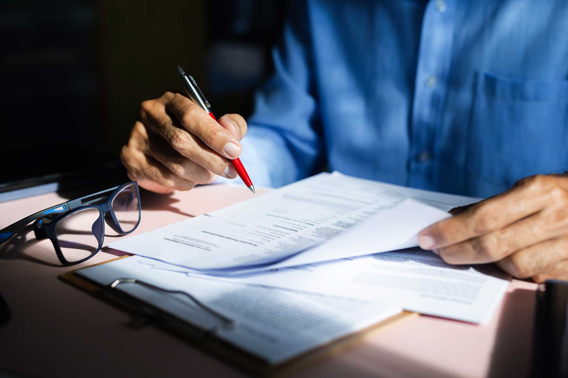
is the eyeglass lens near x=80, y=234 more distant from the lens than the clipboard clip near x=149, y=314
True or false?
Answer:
True.
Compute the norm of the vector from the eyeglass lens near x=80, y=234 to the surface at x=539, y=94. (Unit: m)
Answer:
0.51 m or so.
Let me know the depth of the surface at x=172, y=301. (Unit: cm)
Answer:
Close to 35 cm.
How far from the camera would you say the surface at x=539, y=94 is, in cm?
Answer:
Roughly 68 cm from the viewpoint.
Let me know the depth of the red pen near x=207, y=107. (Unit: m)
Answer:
Its depth is about 0.53 m.
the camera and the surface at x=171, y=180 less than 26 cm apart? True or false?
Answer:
False.
